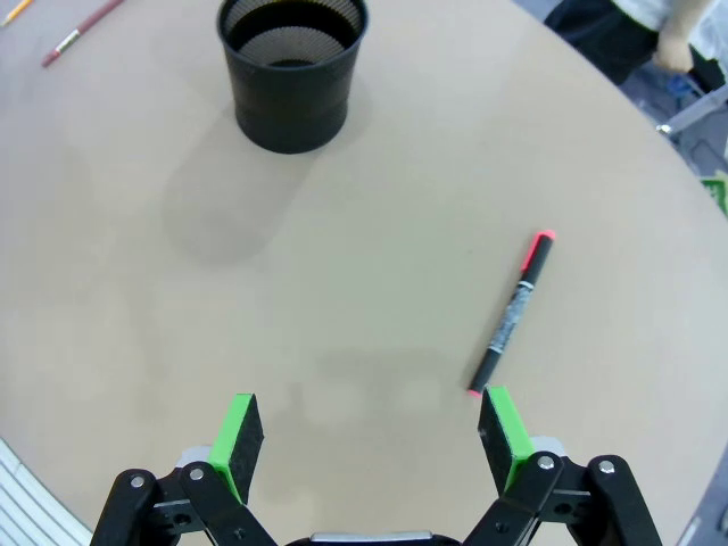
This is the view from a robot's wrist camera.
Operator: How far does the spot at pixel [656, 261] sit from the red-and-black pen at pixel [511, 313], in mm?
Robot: about 175 mm
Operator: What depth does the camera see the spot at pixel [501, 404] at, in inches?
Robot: about 4.7 in
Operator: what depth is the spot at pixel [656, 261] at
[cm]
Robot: about 31.2 cm
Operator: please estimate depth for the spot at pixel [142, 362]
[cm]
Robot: about 24.1 cm
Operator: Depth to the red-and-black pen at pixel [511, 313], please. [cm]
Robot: about 27.5 cm
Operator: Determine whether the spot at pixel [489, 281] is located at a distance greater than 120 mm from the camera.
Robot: yes
